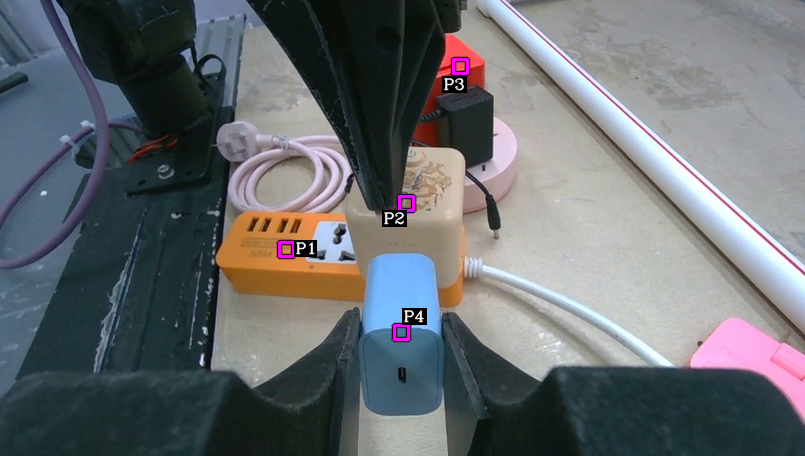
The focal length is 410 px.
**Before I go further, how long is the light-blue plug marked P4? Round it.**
about 6 cm

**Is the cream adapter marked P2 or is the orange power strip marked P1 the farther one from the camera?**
the orange power strip

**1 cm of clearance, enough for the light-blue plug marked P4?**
no

